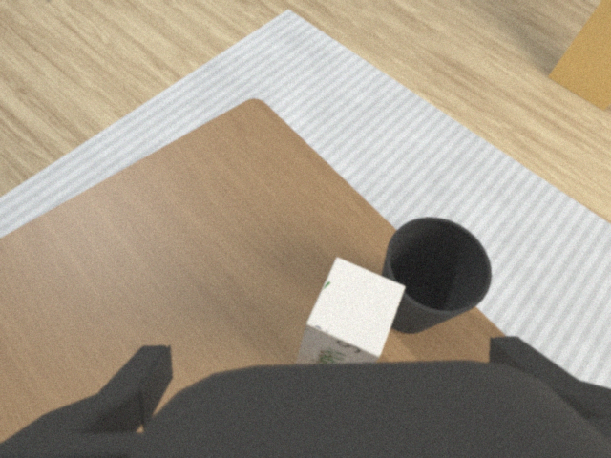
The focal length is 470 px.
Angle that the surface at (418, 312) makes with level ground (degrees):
84 degrees
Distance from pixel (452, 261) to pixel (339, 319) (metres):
0.156 m
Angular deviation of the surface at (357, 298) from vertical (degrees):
90 degrees
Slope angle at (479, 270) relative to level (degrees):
82 degrees
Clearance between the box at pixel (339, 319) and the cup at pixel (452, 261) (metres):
0.011 m
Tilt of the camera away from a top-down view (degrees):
29 degrees
